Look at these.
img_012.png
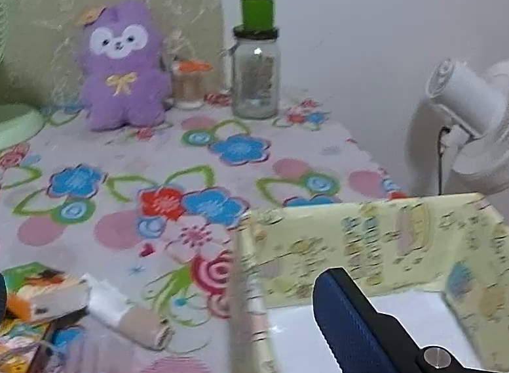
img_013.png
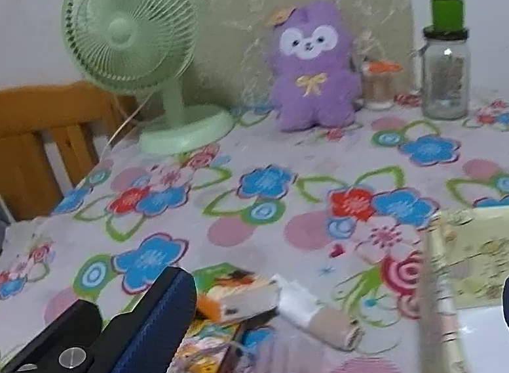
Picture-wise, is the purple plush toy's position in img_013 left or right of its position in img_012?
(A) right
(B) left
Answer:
A
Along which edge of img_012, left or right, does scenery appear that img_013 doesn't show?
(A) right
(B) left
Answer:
A
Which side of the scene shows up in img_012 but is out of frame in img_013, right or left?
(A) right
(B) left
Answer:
A
